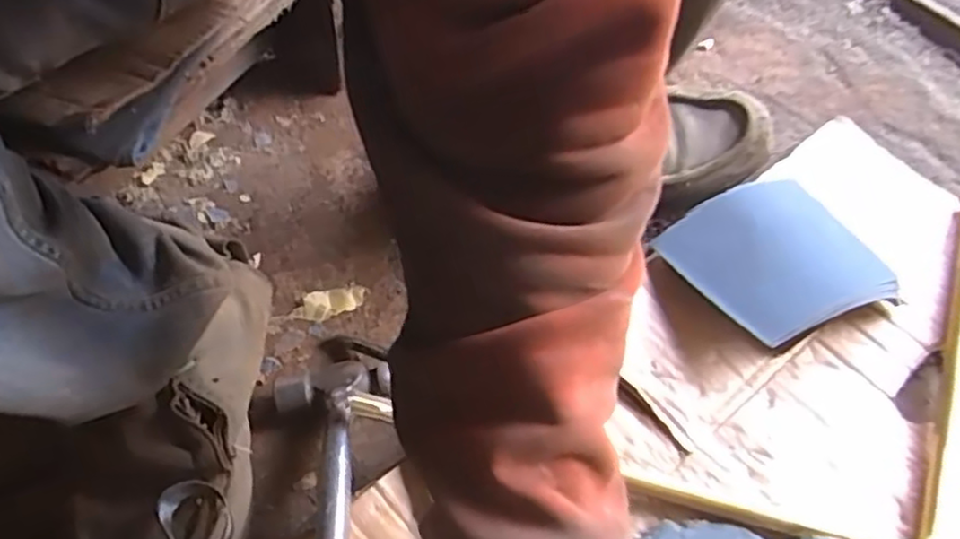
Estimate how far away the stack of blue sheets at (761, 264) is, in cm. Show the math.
Opposite edges: (653, 243), (897, 294)
Real span ≈ 18.3 cm
Span in pixels = √((897 - 653)² + (294 - 243)²) = 249 px
Focal length ≈ 670 px
Depth = focal length × real span / span in pixels = 670 × 18.3 / 249 = 49.2 cm
